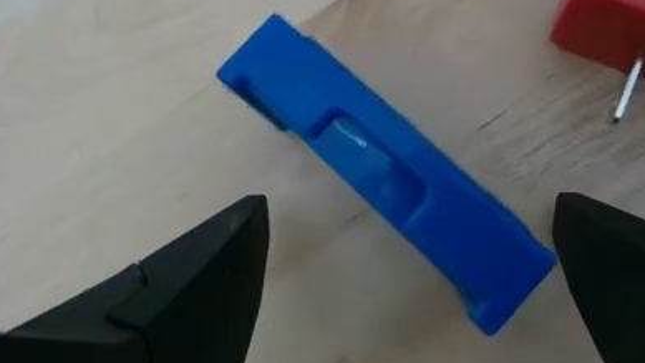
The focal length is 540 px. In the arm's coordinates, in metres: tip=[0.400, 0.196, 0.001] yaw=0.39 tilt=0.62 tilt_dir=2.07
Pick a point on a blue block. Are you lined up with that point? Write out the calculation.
Blue block: pixel (385, 173)
Going straight down, the gripper lands at: (408, 212)
Gap right in the image ~ -0.005 m
Gap up in the image ~ 0.004 m
Image right, in the arm's axes = (cos(yaw), sin(yaw)) = (cos(0.39), sin(0.39)) = (0.925, 0.380)
Image up, in the arm's axes = (-sin(yaw), cos(yaw)) = (-0.380, 0.925)
Move = gap right * image right + gap up * image up = -0.005 * (0.925, 0.380) + 0.004 * (-0.380, 0.925) = (-0.006, 0.002) m
Goal = tip + move = (0.400, 0.196) + (-0.006, 0.002) = (0.394, 0.198) m
Distance to move = sqrt((-0.006)**2 + 0.002**2) = 0.006 m
Lined up (within 0.02 m)? 0.006 < 0.02, so yes
